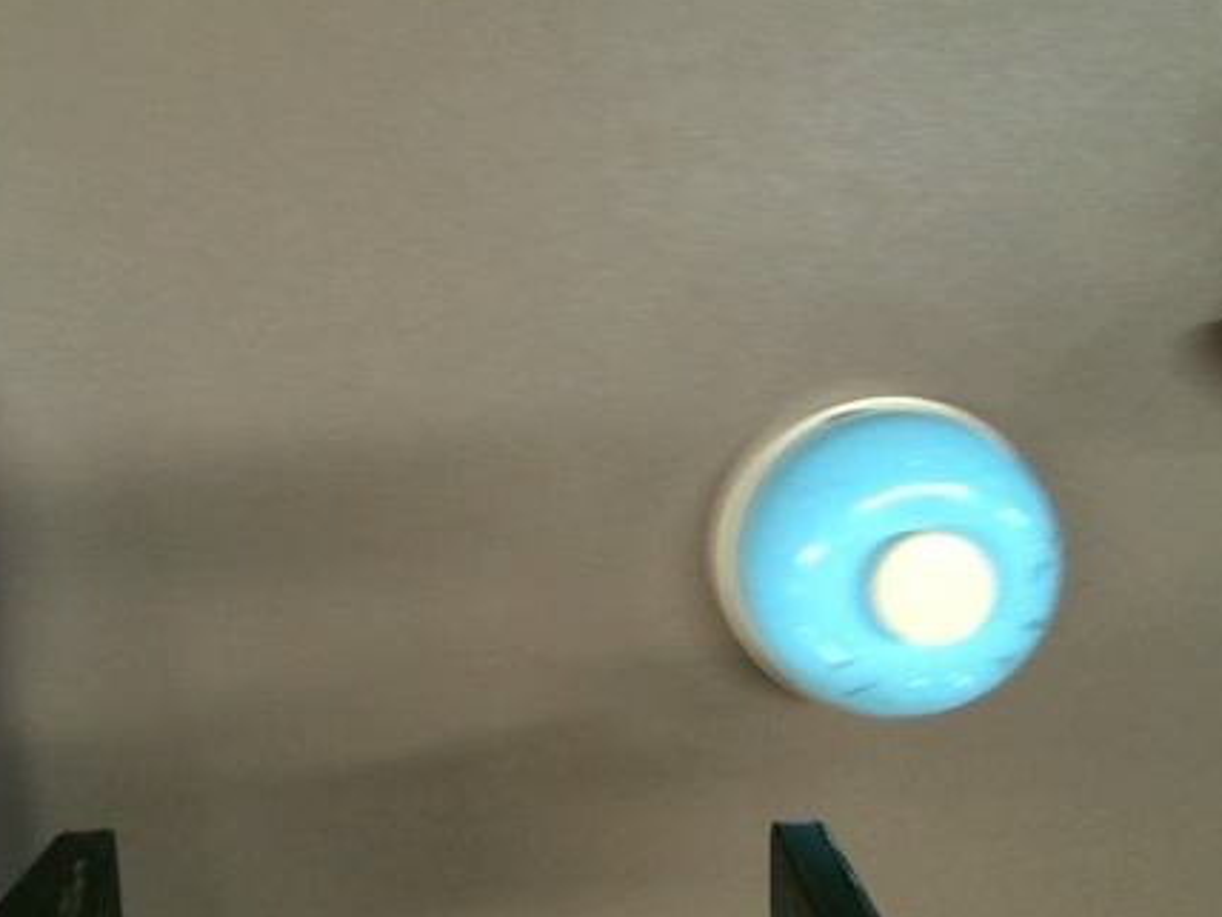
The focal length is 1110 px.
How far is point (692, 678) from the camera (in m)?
0.23
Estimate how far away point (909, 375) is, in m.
0.23
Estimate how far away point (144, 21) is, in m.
0.22
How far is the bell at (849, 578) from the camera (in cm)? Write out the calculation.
Real span ~ 6.2 cm
Endpoints: (736, 635), (1037, 484)
Span in the image = sqrt((1037 - 736)**2 + (635 - 484)**2) = 337 px
Depth = focal length * real span / span in the image = 1110 * 6.2 / 337 = 20.4 cm
